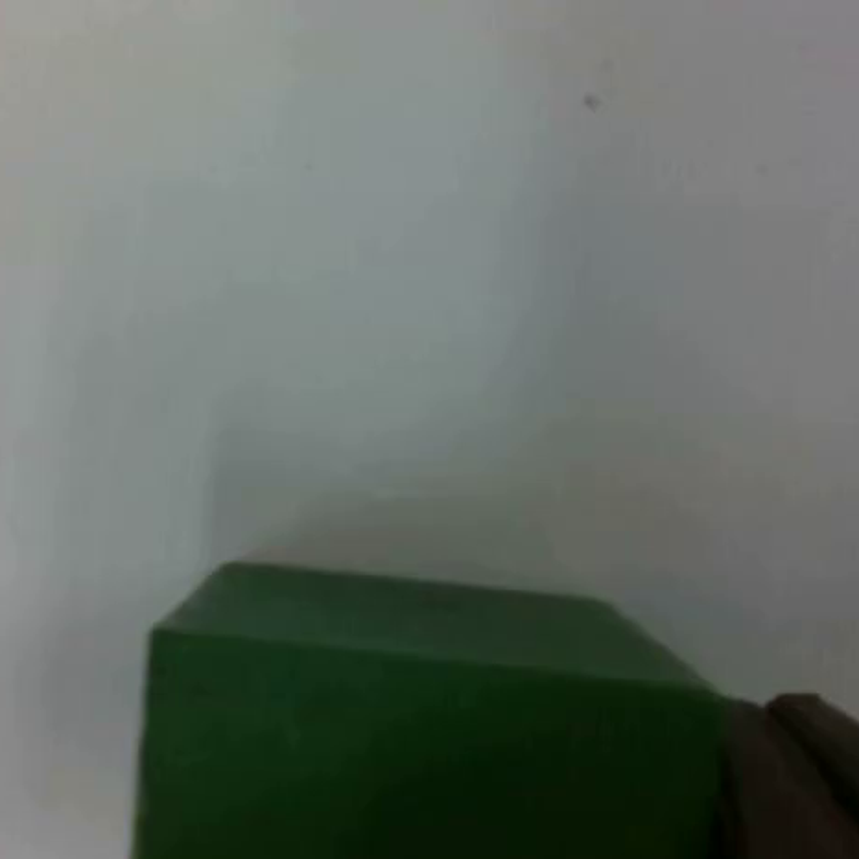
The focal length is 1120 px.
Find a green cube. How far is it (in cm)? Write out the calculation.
Location: (423, 740)
Edge pixels: (144, 724), (721, 724)
Size in the image = 721 - 144 = 577 px
Physical size ≈ 5.1 cm
Depth = focal length * physical size / size in the image = 1120 * 5.1 / 577 = 9.9 cm
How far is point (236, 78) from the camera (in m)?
0.151
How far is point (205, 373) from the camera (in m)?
0.151
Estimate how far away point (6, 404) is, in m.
0.153
